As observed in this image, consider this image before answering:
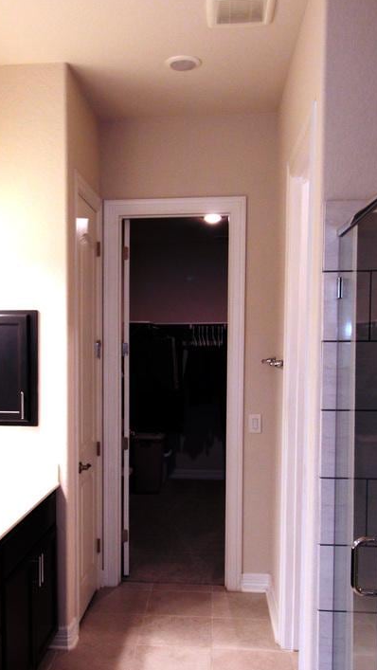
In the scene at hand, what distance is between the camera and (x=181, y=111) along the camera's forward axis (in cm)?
372

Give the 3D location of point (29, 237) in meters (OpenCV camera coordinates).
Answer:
(-0.73, -0.45, 2.98)

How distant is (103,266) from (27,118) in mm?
1026

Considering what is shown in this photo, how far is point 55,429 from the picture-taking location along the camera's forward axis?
2.94m

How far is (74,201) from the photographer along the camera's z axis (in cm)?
311

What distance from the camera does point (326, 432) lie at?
215cm

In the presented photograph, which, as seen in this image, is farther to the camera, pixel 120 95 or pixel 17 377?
pixel 120 95

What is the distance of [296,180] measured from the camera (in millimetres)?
3079

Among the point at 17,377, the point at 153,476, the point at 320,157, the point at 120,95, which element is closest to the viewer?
the point at 320,157

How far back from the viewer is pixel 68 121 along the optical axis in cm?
302

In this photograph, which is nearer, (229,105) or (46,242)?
(46,242)

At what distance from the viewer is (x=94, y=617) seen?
3.34 meters

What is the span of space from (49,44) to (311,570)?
2374mm

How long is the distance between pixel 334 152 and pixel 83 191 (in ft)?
5.08

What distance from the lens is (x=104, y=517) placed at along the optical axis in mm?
3753

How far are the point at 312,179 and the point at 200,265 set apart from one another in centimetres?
455

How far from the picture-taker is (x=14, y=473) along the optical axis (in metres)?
2.93

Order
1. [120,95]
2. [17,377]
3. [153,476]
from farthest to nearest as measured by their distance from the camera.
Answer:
1. [153,476]
2. [120,95]
3. [17,377]

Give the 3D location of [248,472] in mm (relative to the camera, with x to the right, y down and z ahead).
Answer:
(354, 810, 3742)

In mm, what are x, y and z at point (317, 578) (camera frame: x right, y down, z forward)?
(441, 829, 2140)

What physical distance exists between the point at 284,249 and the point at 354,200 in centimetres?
120

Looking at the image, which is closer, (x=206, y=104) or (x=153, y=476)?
(x=206, y=104)

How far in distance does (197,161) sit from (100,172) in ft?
1.85
